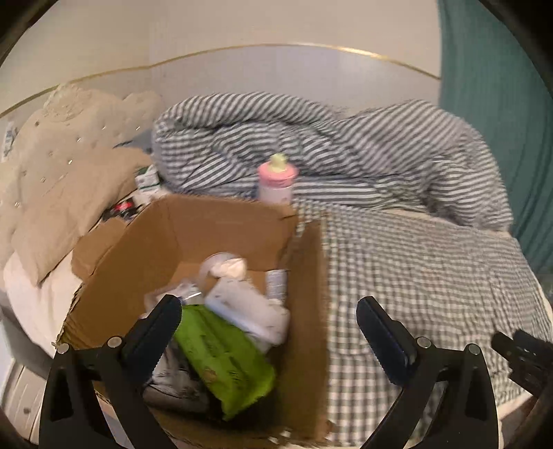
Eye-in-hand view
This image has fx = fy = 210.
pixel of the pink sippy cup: 277,181
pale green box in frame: no
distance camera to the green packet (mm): 186
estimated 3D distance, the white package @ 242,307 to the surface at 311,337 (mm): 97
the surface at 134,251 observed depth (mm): 264
